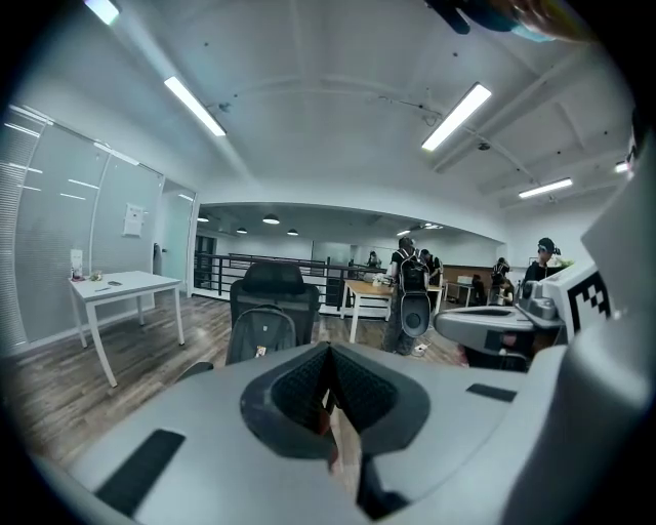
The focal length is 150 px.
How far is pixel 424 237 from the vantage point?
5.23 m

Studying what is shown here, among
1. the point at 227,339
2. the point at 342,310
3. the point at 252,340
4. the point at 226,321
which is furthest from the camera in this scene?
the point at 342,310

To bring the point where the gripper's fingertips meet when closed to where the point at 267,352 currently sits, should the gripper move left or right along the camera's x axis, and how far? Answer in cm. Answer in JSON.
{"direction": "left", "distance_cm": 30.3}

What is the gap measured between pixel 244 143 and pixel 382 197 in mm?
3262

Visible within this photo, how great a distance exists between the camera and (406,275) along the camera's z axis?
1660mm

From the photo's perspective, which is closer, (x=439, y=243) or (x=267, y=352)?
(x=267, y=352)

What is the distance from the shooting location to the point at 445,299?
5056mm

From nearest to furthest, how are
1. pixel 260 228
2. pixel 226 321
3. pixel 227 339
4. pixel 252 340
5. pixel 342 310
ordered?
pixel 252 340 < pixel 227 339 < pixel 226 321 < pixel 342 310 < pixel 260 228

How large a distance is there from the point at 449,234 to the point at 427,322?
518.1 cm

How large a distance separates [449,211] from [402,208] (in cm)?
129.1

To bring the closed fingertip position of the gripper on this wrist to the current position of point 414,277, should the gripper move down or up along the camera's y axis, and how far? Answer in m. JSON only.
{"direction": "down", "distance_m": 0.102}

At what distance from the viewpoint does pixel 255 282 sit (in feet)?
2.69

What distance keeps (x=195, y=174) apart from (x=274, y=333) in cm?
392.1

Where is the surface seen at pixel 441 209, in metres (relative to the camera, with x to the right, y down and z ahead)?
(2.650, -1.260, 2.974)

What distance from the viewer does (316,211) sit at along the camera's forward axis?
15.294ft

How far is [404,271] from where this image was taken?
65.68 inches

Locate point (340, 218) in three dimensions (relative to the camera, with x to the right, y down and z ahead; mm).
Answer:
(448, -1422, 4713)

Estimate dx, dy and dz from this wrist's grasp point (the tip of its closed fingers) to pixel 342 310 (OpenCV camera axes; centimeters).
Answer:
(31.4, 85.7, 284.6)

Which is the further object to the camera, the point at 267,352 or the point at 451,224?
the point at 451,224

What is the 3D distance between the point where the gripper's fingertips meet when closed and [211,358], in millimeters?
1895

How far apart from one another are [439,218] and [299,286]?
143.97 inches

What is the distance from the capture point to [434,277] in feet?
11.13

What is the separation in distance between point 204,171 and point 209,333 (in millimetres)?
3485

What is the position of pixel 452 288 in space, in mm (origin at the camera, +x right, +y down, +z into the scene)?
(4863, 949, 4948)

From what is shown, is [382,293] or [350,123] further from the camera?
[350,123]

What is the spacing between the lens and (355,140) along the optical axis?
2.65m

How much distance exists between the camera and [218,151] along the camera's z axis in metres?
2.61
